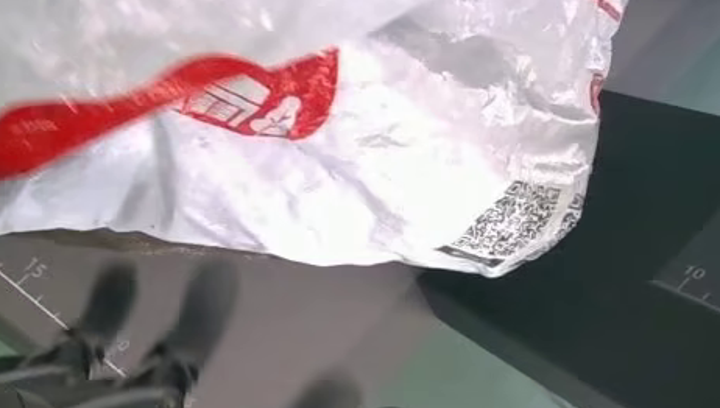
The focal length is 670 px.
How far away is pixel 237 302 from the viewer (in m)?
0.299

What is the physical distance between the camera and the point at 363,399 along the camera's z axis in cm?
38.0

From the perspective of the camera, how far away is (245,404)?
32.3 centimetres

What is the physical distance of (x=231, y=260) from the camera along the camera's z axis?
0.947 feet

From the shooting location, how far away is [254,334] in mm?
312

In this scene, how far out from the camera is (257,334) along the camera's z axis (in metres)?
0.313
